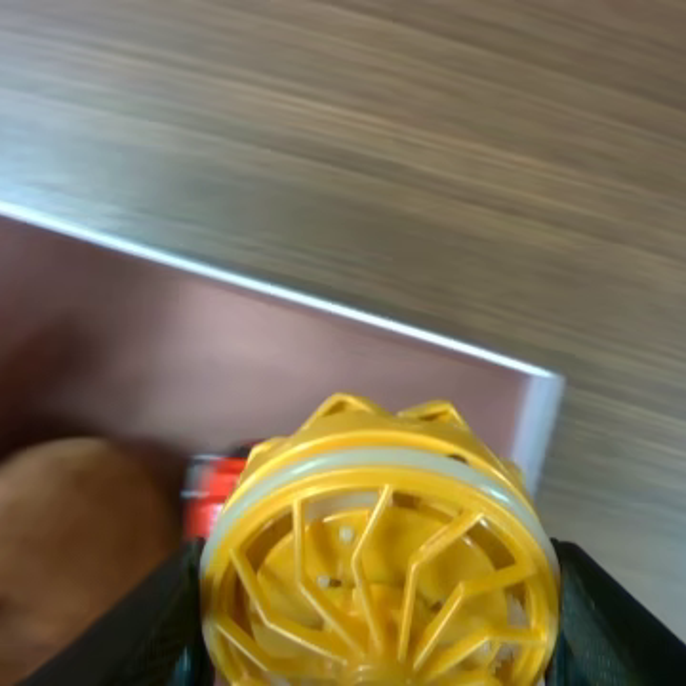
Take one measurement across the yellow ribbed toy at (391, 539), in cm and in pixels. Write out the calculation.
True size ≈ 4.5 cm
Opposite edges: (210, 538), (548, 540)
Size in the image = √((548 - 210)² + (540 - 538)²) = 338 px
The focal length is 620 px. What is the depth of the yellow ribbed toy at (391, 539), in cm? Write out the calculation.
Distance = focal length × true size / size in the image = 620 × 4.5 / 338 = 8.3 cm
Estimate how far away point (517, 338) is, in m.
0.274
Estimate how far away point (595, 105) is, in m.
0.278
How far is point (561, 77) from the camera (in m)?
0.278
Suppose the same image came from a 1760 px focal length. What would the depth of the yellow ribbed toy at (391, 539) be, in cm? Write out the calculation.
Distance = focal length × true size / size in the image = 1760 × 4.5 / 338 = 23.4 cm
